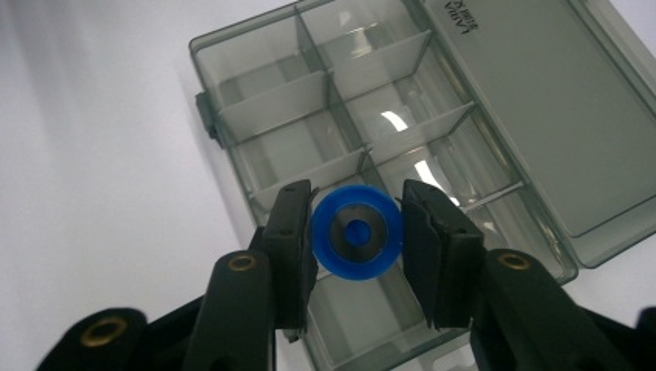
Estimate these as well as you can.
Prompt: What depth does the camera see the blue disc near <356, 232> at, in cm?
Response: Approx. 9.2 centimetres

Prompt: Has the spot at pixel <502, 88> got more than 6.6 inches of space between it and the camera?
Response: Yes

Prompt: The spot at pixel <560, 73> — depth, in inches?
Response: Approx. 8.8 inches

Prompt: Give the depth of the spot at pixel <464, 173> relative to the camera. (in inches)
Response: Approx. 8.2 inches

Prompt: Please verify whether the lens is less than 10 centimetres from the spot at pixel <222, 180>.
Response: No

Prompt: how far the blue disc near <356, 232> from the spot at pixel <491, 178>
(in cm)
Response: Approx. 15.0 centimetres

